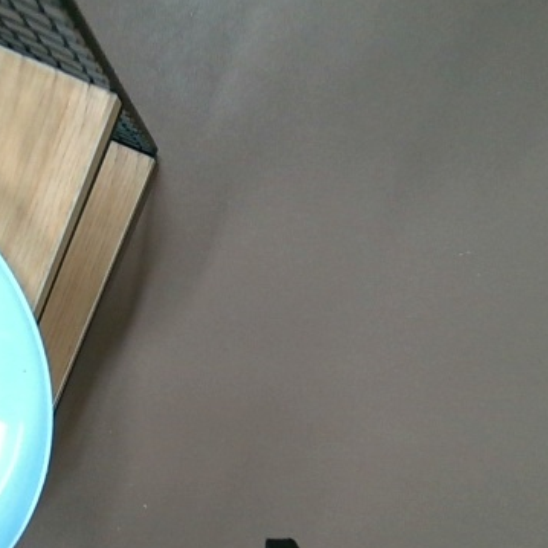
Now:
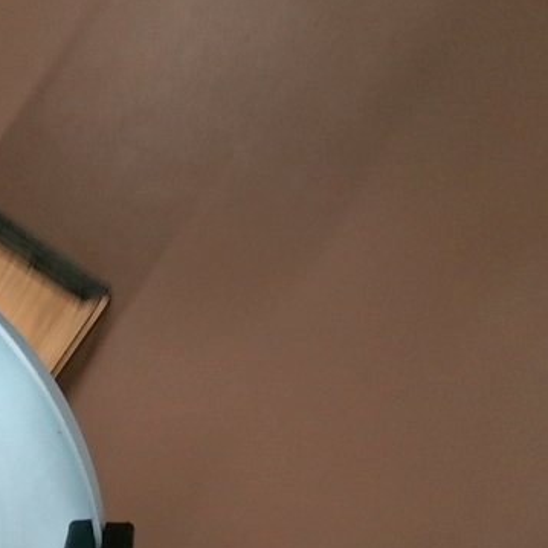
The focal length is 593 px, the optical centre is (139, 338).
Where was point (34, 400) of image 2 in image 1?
moved
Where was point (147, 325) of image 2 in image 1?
[221, 197]
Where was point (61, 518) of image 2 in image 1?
moved
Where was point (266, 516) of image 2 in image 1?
[447, 440]
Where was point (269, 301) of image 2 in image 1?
[397, 119]
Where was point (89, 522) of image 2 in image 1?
on the gripper
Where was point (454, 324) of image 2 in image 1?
out of view
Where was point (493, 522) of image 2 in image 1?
out of view
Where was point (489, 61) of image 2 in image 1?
out of view
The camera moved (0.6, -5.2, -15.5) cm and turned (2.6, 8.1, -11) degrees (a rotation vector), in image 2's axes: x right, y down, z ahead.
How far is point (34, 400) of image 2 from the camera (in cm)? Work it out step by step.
Same point in image 1: it moved, so can't triangulate
Estimated depth ≈ 16.0 cm
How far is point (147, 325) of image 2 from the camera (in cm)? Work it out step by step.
Same point in image 1: (221, 197)
Lens distortion: small
With the camera's turn undone = (221, 197) rotated by (-2.6, -8.1, 11) degrees = (159, 236)
Parallax in y = 236 − 325 = -89 px
Pixels from centre = 236 − 338 = -102 px
Depth = (focal length × move down − pixels from centre × move ahead) / parallax = (593 × (-5.2) − (-102) × (-15.5)) / (-89) = (-3083.6 − 1581) / (-89) = -4664.6 / (-89) = 52.4 cm
